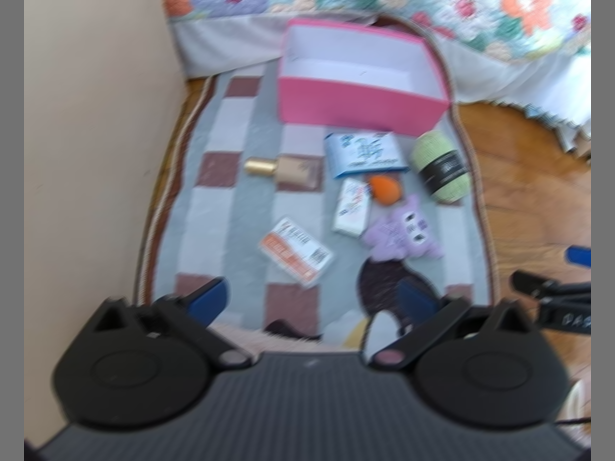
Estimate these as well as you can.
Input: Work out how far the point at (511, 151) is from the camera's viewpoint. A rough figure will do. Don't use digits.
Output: Fifty centimetres.
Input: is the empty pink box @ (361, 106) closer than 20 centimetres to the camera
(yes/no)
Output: No.
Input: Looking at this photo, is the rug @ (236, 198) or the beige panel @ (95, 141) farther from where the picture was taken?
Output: The rug.
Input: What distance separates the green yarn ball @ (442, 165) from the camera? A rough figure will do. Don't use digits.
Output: Thirty-six centimetres.
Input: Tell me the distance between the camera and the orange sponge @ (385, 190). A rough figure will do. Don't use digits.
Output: Thirty-eight centimetres.
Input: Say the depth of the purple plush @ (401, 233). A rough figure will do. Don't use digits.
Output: Thirty-five centimetres.
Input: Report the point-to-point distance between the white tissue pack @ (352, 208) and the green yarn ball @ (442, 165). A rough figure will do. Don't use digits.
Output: Sixteen centimetres.
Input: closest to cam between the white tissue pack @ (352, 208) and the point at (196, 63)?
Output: The white tissue pack @ (352, 208).
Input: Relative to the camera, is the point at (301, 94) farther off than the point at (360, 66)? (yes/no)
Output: No.
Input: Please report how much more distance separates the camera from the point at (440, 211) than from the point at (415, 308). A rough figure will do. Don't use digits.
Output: Thirty centimetres.
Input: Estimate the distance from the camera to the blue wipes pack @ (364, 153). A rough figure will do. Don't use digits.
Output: Forty-one centimetres.
